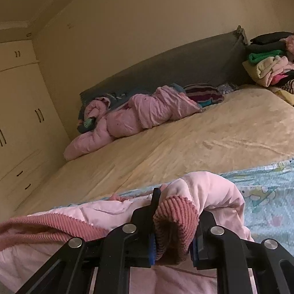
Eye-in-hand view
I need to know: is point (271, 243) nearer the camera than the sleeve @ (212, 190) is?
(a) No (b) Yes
(b)
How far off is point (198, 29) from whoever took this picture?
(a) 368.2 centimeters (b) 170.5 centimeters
(b)
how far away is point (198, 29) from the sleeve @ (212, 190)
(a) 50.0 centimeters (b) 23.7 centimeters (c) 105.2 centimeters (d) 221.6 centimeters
(d)
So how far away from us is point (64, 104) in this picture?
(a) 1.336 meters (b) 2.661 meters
(b)
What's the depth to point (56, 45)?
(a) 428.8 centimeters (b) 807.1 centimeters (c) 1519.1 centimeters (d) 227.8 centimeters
(d)
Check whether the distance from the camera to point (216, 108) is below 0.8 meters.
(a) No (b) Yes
(a)
